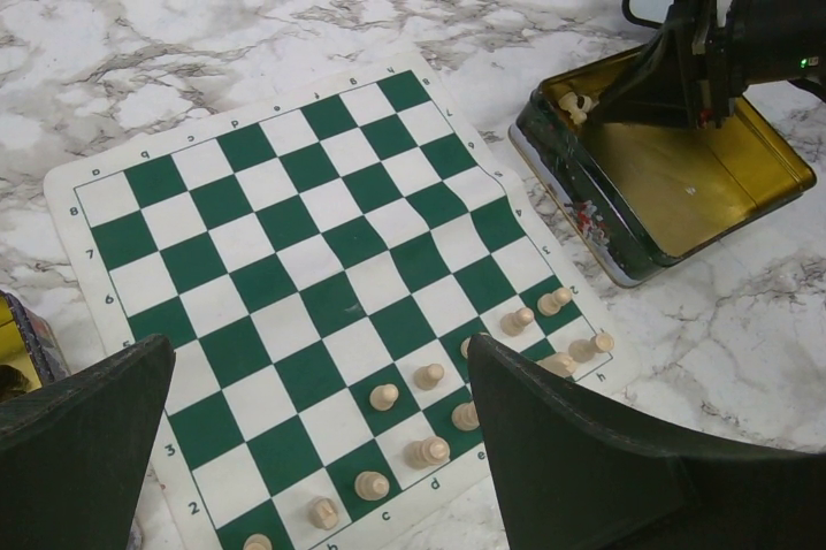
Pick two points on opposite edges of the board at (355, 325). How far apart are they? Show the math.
Actual span ≈ 33.2 cm
Endpoints: (265, 101), (431, 512)
Span in the image = √((431 - 265)² + (512 - 101)²) = 443 px
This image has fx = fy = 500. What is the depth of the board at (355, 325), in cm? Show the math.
Depth = focal length · actual span / span in the image = 500 · 33.2 / 443 = 37.5 cm
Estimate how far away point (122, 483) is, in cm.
11.4
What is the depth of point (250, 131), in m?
0.40
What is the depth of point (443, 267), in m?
0.38
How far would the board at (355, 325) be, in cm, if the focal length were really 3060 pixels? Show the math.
Depth = focal length · actual span / span in the image = 3060 · 33.2 / 443 = 229.3 cm
